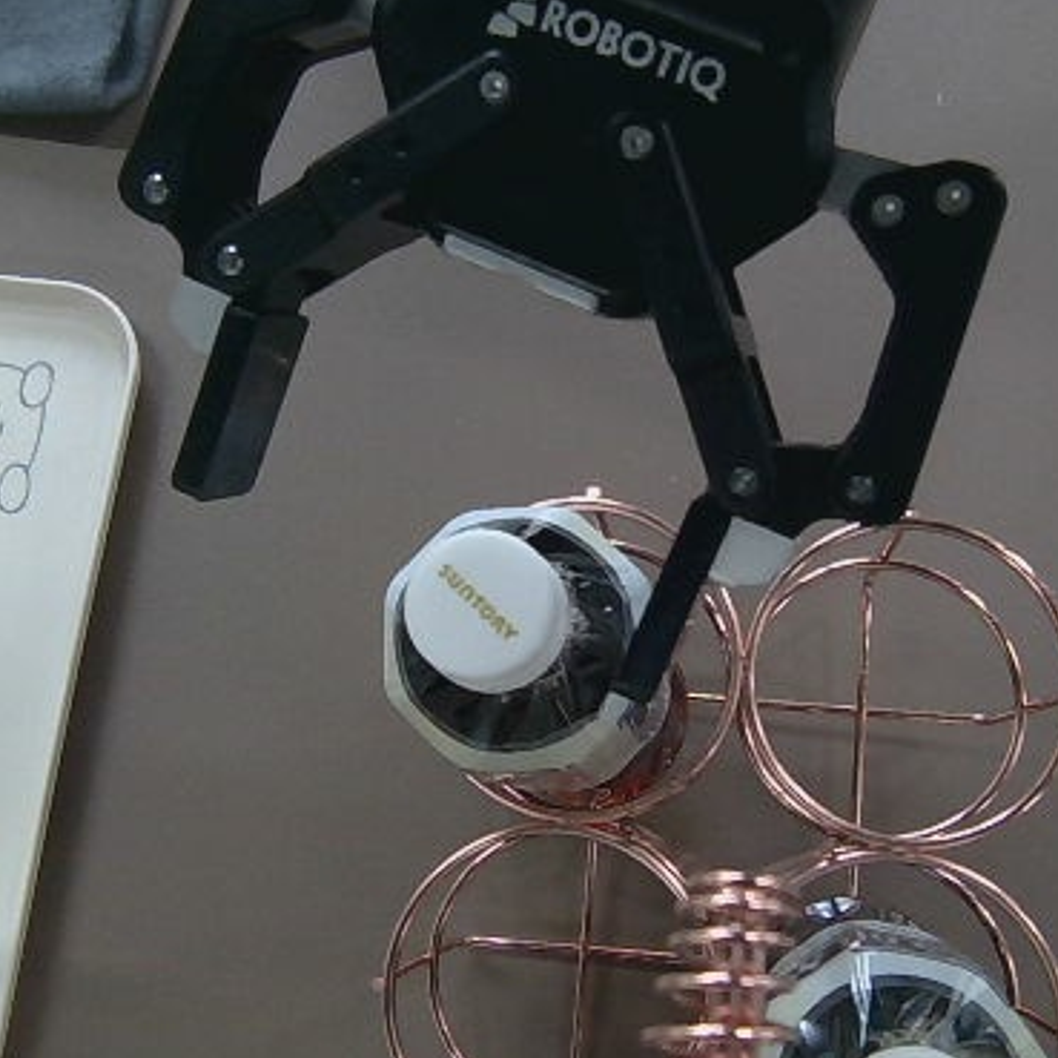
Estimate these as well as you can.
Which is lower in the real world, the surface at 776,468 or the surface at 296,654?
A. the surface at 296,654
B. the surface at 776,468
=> A.
